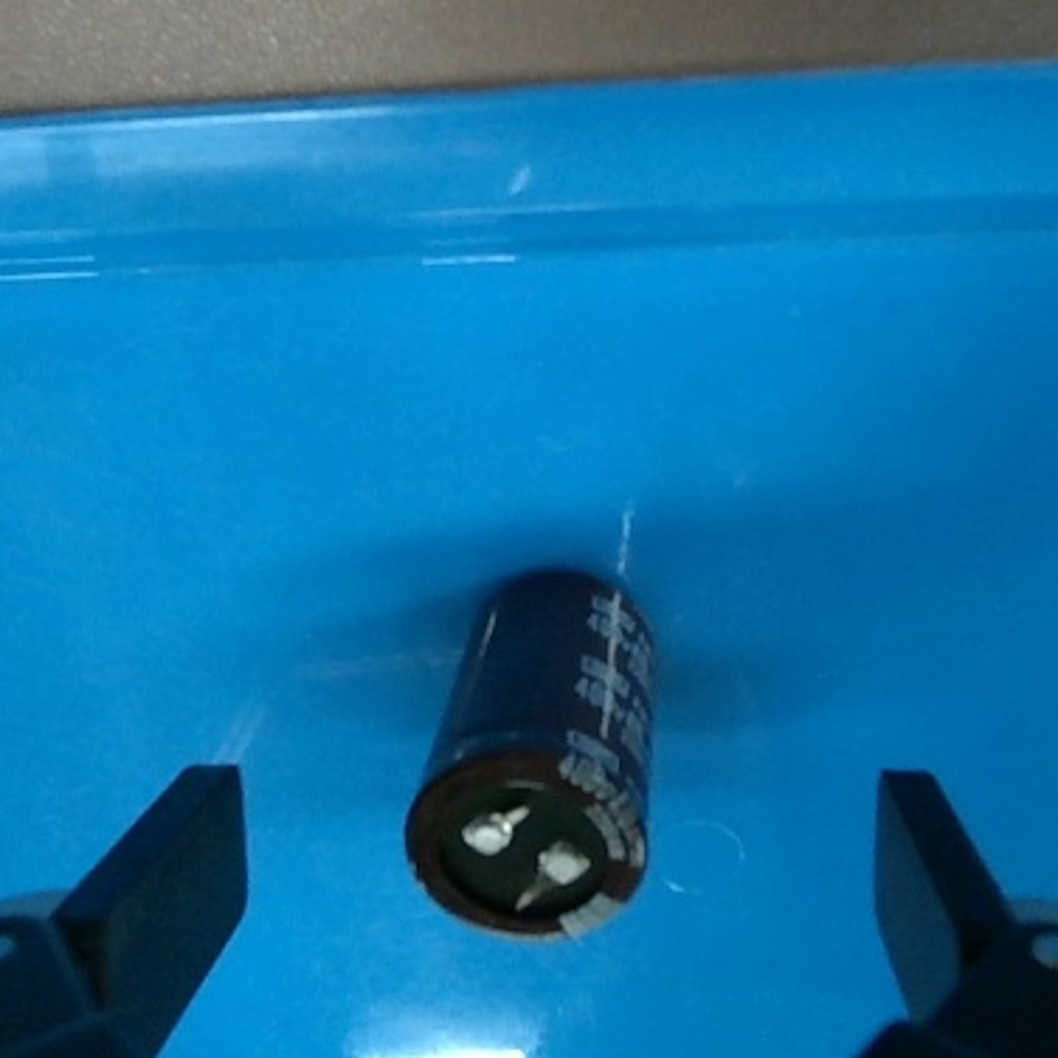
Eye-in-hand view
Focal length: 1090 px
Find the distance between the capacitor and the camera.
Answer: approx. 124 mm
width of the capacitor?
Answer: approx. 27 mm
